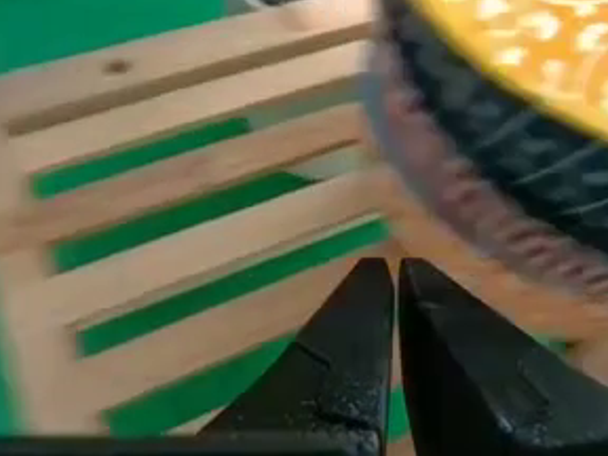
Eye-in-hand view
[INFO] the point at (5, 188) depth from viewpoint (centimeters): 20.9
[INFO] true distance the point at (414, 302) to the point at (68, 324) (centimeters): 12.5
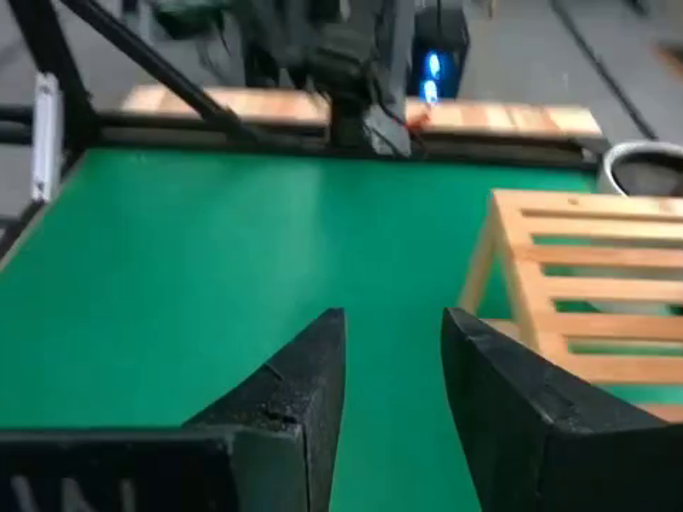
[INFO] the point at (604, 245) depth from viewpoint (centimeters): 30.4
[INFO] true distance the point at (155, 179) to the point at (604, 245) (centimeters): 52.0
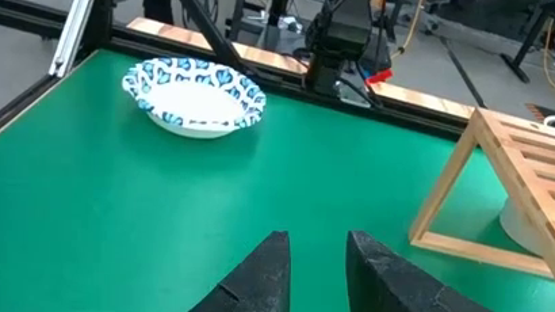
[INFO] the point at (10, 252) depth from viewpoint (centimeters): 35.7
[INFO] true distance the point at (517, 2) to the point at (180, 301) (centimeters): 32.1
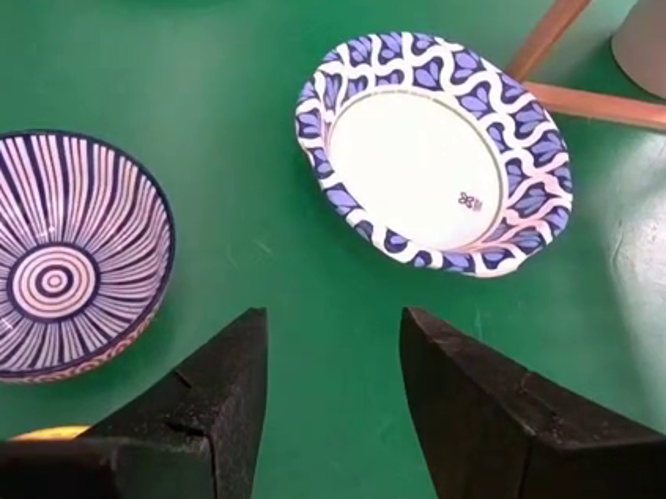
[INFO] the point at (181, 40) depth from viewpoint (centimeters): 36.0
[INFO] true distance the point at (640, 309) to the point at (181, 40) (centimeters): 36.8
